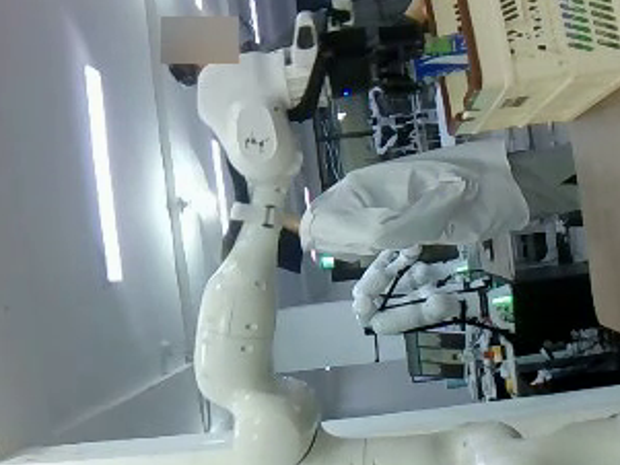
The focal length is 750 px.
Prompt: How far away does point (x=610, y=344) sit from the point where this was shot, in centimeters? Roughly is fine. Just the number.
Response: 308

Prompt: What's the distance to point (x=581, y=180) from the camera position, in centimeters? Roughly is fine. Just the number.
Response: 114

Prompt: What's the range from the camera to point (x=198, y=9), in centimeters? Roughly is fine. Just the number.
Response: 451

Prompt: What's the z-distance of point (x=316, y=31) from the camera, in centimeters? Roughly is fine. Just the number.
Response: 97

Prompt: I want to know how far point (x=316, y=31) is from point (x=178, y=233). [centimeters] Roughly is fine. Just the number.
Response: 304

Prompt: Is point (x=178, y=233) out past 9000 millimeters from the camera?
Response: Nope.

